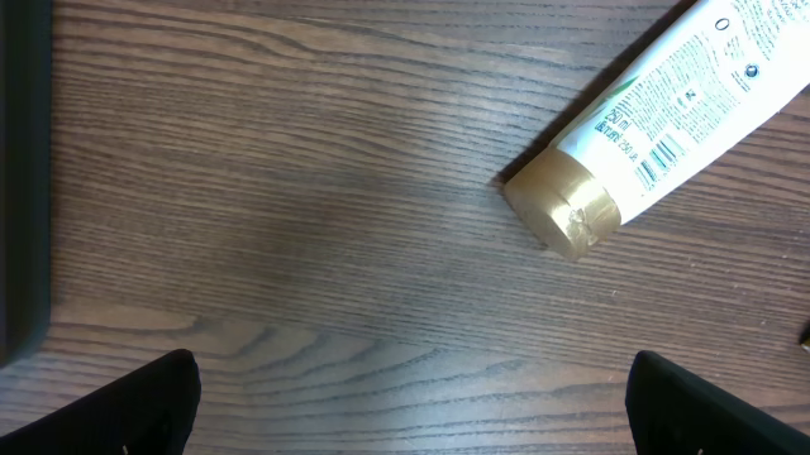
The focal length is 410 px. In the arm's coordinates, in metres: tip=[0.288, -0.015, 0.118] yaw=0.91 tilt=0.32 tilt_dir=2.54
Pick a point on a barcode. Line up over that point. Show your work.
Barcode: at (667, 152)
Spot straight below the gripper: (410, 258)
Gap right in the picture ≈ 0.107 m
Gap up in the picture ≈ 0.056 m
Picture right, in the arm's axes = (cos(yaw), sin(yaw)) = (cos(0.91), sin(0.91)) = (0.614, 0.790)
Picture up, in the arm's axes = (-sin(yaw), cos(yaw)) = (-0.790, 0.614)
Move = gap right * picture right + gap up * picture up = 0.107 * (0.614, 0.790) + 0.056 * (-0.790, 0.614) = (0.021, 0.119) m
Target = tip + move = (0.288, -0.015) + (0.021, 0.119) = (0.309, 0.104) m
Distance to move = sqrt(0.021^2 + 0.119^2) = 0.121 m
Lined up before the move (within 0.02 m)? 0.121 >= 0.02, so no
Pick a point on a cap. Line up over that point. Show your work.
Cap: at (561, 201)
Spot straight below the gripper: (410, 258)
Gap right in the picture ≈ 0.062 m
Gap up in the picture ≈ 0.036 m
Picture right, in the arm's axes = (cos(yaw), sin(yaw)) = (cos(0.91), sin(0.91)) = (0.614, 0.790)
Picture up, in the arm's axes = (-sin(yaw), cos(yaw)) = (-0.790, 0.614)
Move = gap right * picture right + gap up * picture up = 0.062 * (0.614, 0.790) + 0.036 * (-0.790, 0.614) = (0.010, 0.071) m
Target = tip + move = (0.288, -0.015) + (0.010, 0.071) = (0.298, 0.056) m
Distance to move = sqrt(0.010^2 + 0.071^2) = 0.072 m
Lined up before the move (within 0.02 m)? 0.072 >= 0.02, so no
